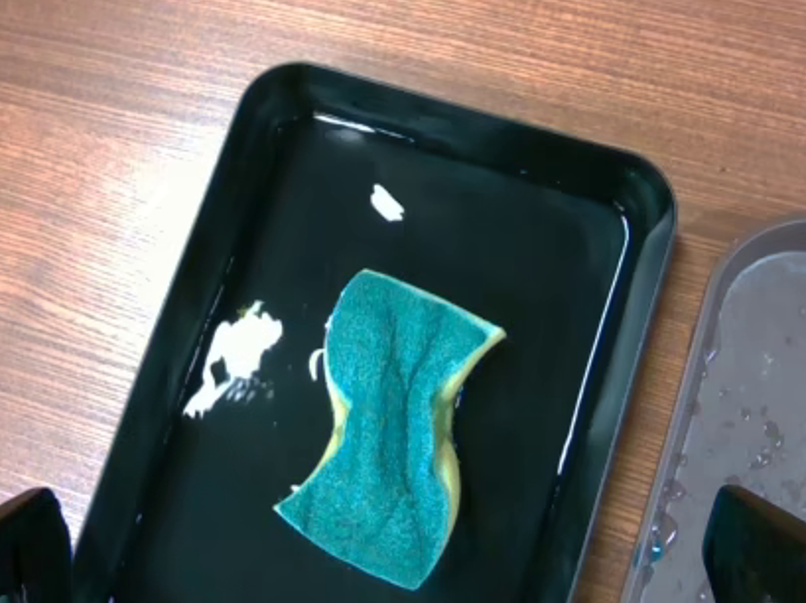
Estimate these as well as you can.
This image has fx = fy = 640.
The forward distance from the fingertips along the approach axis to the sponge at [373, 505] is 4.8 inches.
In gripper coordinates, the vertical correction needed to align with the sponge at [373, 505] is 4.5 inches down.
